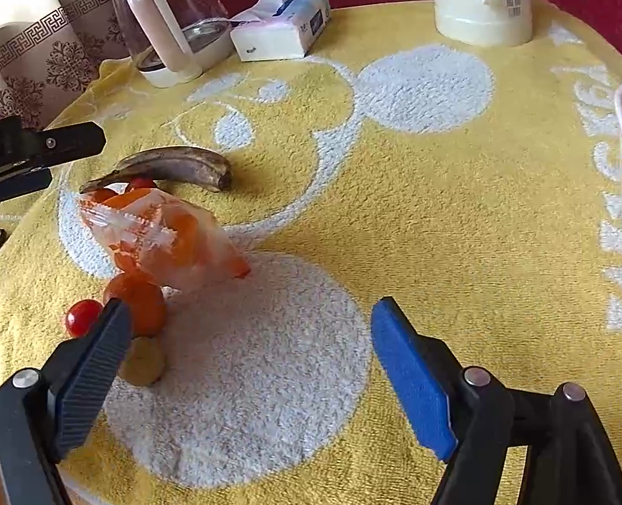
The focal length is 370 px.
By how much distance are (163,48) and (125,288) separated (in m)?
0.302

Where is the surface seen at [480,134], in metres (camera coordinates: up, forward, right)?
(0.081, 0.244, 0.128)

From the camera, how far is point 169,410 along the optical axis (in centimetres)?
16.9

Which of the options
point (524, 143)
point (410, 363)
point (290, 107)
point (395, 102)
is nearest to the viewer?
point (410, 363)

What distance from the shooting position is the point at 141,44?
40.1cm

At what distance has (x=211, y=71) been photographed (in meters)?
0.426

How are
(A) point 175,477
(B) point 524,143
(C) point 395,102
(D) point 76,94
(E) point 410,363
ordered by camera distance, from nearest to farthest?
1. (E) point 410,363
2. (A) point 175,477
3. (B) point 524,143
4. (C) point 395,102
5. (D) point 76,94

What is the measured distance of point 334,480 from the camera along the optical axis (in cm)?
13.7

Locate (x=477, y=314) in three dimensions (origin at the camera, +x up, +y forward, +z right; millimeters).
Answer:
(-32, 170, 83)

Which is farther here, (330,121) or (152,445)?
(330,121)

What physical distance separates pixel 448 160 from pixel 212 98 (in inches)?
10.03

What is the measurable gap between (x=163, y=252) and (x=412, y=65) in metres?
0.288

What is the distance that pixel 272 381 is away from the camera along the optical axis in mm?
174

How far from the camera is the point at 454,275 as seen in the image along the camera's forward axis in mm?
187

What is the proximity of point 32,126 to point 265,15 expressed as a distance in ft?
2.038

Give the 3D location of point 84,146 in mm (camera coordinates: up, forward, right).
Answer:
(53, 159, -116)

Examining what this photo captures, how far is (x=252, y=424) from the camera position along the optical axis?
16.1 cm

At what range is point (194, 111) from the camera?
0.349 metres

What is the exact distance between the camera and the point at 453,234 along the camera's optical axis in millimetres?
201

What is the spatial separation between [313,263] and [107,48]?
917 mm

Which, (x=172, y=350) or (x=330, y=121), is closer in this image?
(x=172, y=350)

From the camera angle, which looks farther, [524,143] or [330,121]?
[330,121]

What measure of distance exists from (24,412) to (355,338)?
0.483 ft
